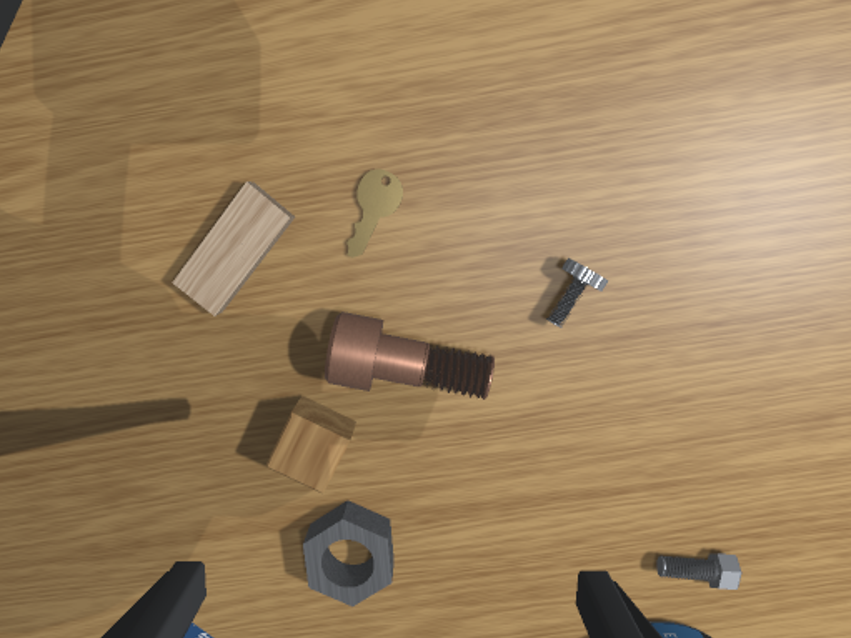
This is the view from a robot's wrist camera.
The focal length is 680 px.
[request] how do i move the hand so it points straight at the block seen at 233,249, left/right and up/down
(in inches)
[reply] left 2.8 inches, up 2.1 inches
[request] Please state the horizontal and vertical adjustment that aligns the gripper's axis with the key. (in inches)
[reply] left 0.5 inches, up 2.8 inches
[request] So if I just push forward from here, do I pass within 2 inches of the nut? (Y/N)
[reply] N
